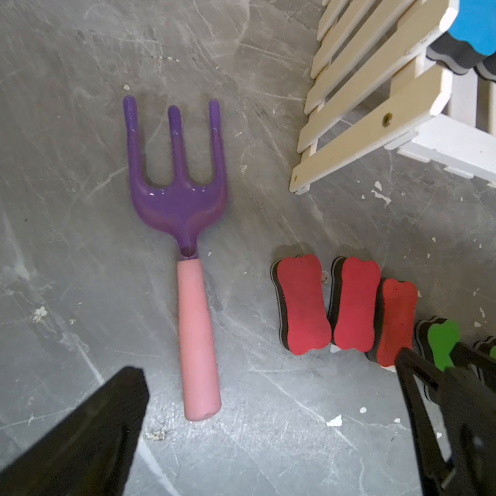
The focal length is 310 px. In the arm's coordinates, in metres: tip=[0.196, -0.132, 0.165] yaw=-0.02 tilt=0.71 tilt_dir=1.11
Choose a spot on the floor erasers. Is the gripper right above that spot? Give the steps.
Floor erasers: at (354, 304)
Spot straight below the gripper: (217, 310)
Gap right in the picture ≈ 0.110 m
Gap up in the picture ≈ 0.001 m
Picture right, in the arm's axes = (cos(yaw), sin(yaw)) = (cos(-0.02), sin(-0.02)) = (1.000, -0.020)
Picture up, in the arm's axes = (-sin(yaw), cos(yaw)) = (0.020, 1.000)
Move = gap right × picture right + gap up × picture up = 0.110 × (1.000, -0.020) + 0.001 × (0.020, 1.000) = (0.110, -0.001) m
New position = tip + move = (0.196, -0.132) + (0.110, -0.001) = (0.306, -0.133) m
Distance to move = √(0.110² + (-0.001)²) = 0.110 m
Lined up (within 0.02 m)? 0.110 ≥ 0.02, so no
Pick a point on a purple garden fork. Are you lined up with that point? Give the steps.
Purple garden fork: at (193, 324)
Spot straight below the gripper: (217, 310)
Gap right in the picture ≈ -0.019 m
Gap up in the picture ≈ -0.005 m
Picture right, in the arm's axes = (cos(yaw), sin(yaw)) = (cos(-0.02), sin(-0.02)) = (1.000, -0.020)
Picture up, in the arm's axes = (-sin(yaw), cos(yaw)) = (0.020, 1.000)
Move = gap right × picture right + gap up × picture up = -0.019 × (1.000, -0.020) + (-0.005) × (0.020, 1.000) = (-0.019, -0.005) m
New position = tip + move = (0.196, -0.132) + (-0.019, -0.005) = (0.177, -0.137) m
Distance to move = √((-0.019)² + (-0.005)²) = 0.01965 m
Lined up (within 0.02 m)? 0.01965 < 0.02, so yes
